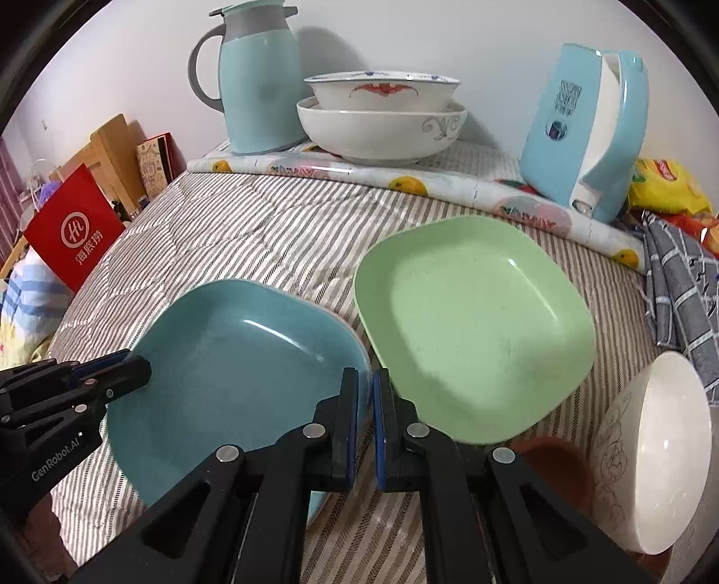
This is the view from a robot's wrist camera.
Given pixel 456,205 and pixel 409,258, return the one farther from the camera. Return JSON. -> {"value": "pixel 456,205"}
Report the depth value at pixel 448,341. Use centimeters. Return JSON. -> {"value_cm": 16.6}
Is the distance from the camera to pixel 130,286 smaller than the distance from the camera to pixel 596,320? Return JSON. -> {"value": false}
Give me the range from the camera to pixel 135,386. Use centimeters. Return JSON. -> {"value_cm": 11.8}
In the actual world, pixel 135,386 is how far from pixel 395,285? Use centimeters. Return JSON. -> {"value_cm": 18.3}
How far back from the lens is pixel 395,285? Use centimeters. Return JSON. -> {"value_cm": 18.5}
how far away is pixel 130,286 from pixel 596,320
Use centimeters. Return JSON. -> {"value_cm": 43.6}
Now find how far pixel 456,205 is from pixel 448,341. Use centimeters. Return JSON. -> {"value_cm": 14.6}
